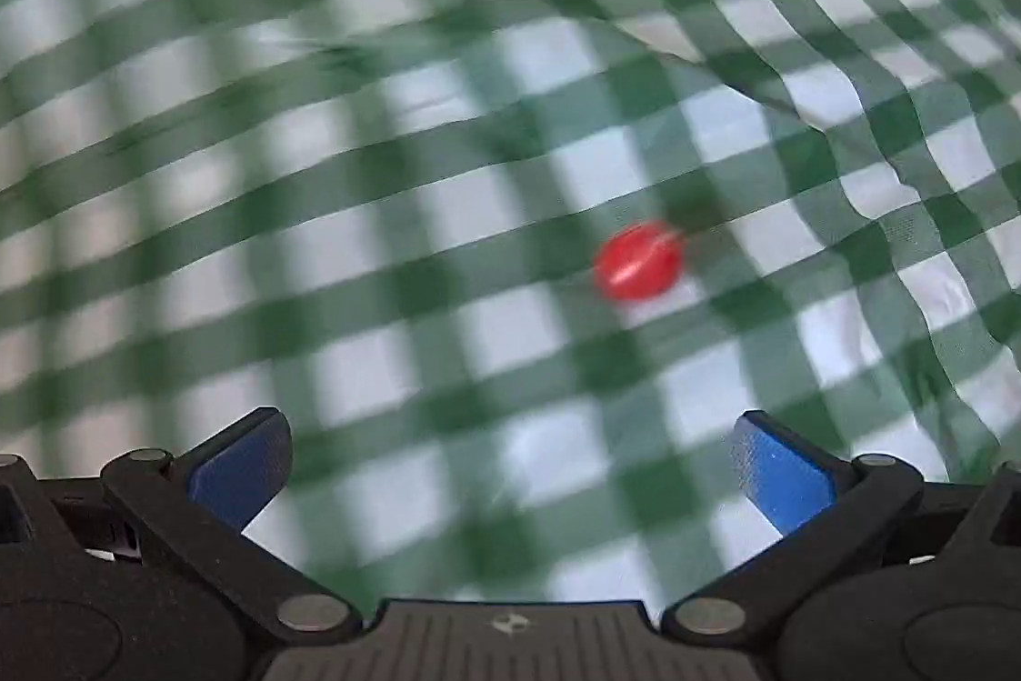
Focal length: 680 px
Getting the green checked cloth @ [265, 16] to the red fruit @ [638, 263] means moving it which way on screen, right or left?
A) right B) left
A) right
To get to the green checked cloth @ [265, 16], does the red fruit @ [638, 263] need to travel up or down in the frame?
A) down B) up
B) up
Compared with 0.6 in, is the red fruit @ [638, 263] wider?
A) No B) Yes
B) Yes
